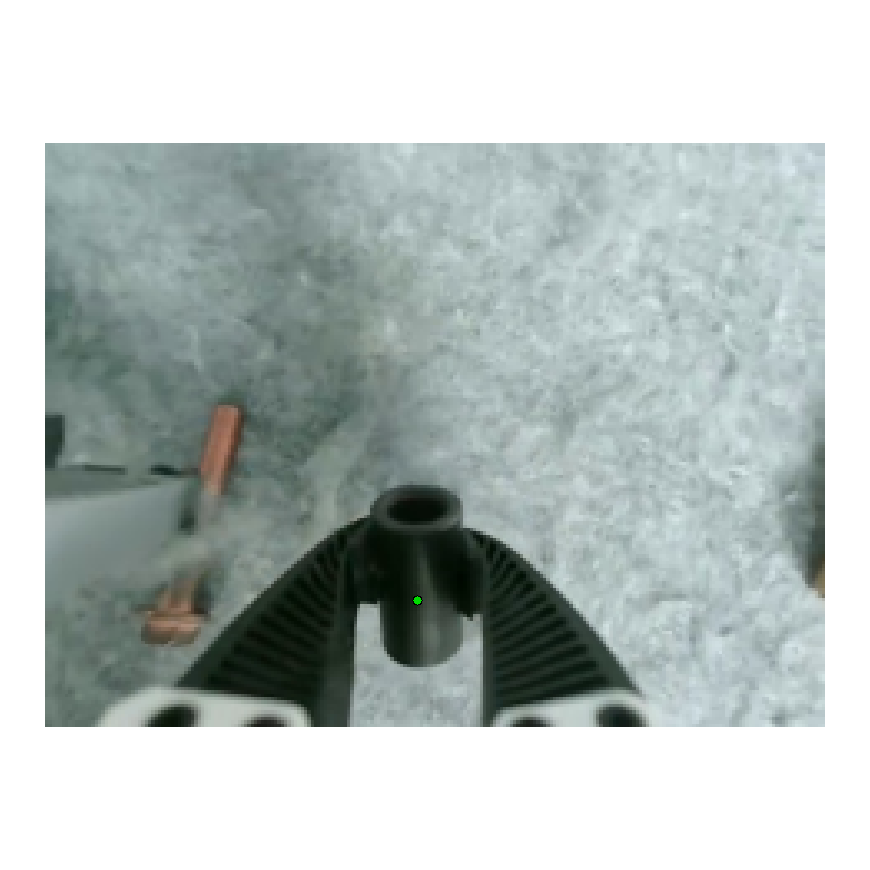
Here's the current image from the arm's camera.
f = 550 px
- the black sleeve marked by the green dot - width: 3 centimeters.
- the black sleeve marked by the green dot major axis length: 4 centimeters.
